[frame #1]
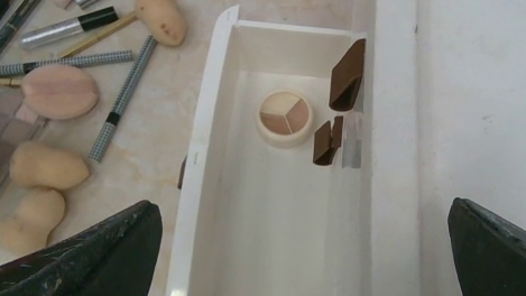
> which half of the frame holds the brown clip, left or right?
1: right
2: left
1
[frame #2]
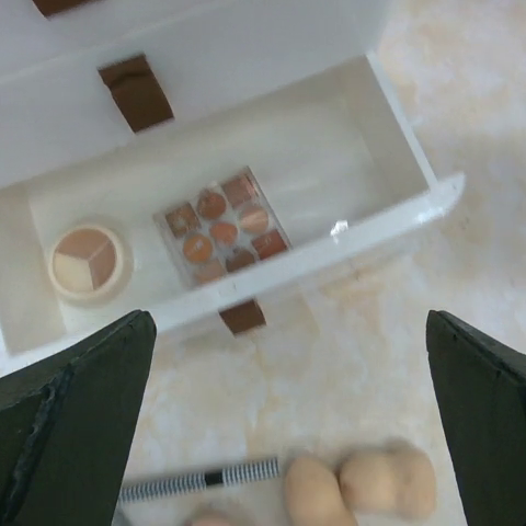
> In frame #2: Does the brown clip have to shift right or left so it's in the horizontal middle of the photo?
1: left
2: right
2
